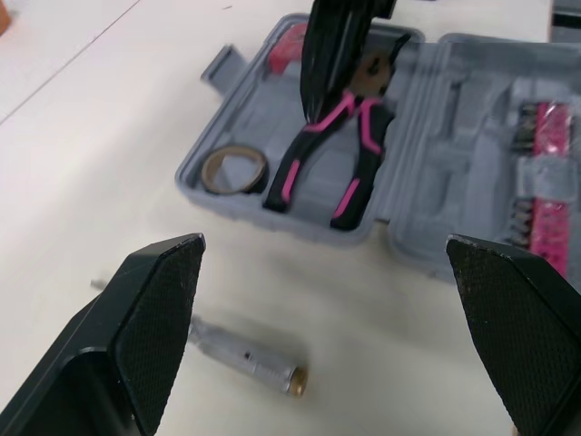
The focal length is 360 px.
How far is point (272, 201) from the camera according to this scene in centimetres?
20.6

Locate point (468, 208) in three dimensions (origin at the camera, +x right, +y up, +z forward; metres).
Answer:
(0.101, 0.004, 0.202)

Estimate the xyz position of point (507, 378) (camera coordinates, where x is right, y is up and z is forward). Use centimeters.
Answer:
(4.5, -3.4, 7.3)

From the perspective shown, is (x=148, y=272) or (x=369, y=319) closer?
(x=148, y=272)

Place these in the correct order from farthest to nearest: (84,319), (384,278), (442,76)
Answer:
(442,76), (384,278), (84,319)

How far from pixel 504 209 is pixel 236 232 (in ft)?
0.502

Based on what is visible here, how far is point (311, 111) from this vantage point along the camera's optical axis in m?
0.222

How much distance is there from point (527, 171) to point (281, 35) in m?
0.208

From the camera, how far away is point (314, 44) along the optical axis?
20.9cm

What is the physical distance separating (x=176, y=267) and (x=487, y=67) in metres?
0.269

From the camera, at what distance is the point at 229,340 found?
17.6cm

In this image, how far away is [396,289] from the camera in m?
0.187

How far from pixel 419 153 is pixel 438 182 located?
0.021 metres

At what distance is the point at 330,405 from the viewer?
0.528 feet

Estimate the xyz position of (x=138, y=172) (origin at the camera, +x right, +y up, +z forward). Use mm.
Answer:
(-105, 30, 247)

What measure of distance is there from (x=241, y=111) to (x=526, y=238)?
7.61 inches

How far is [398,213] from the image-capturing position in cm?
19.4

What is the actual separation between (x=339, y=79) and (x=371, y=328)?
14.4 centimetres

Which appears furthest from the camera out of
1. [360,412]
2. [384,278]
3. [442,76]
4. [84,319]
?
[442,76]

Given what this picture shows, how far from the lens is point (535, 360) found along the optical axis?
66 millimetres

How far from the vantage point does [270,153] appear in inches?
9.22

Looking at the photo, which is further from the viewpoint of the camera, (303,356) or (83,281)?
(83,281)
